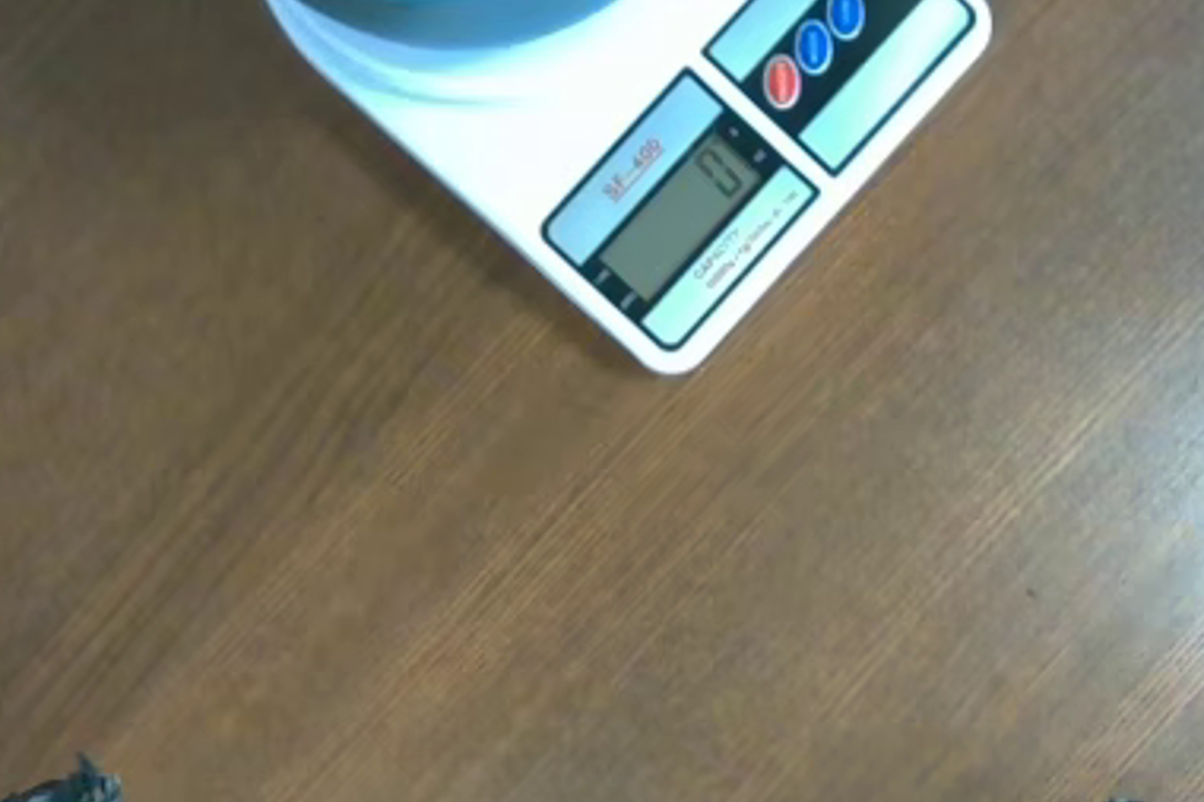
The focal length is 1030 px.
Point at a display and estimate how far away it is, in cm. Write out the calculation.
Position in the image: (714, 182)
Endpoints: (621, 280), (738, 155)
Size in the image = √((738 − 621)² + (280 − 155)²) = 171 px
Physical size ≈ 5.2 cm
Depth = focal length × physical size / size in the image = 1030 × 5.2 / 171 = 31.3 cm
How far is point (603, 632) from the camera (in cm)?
32.2
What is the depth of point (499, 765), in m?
0.321
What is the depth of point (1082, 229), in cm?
32.3
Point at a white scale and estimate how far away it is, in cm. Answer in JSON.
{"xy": [663, 137], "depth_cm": 30.9}
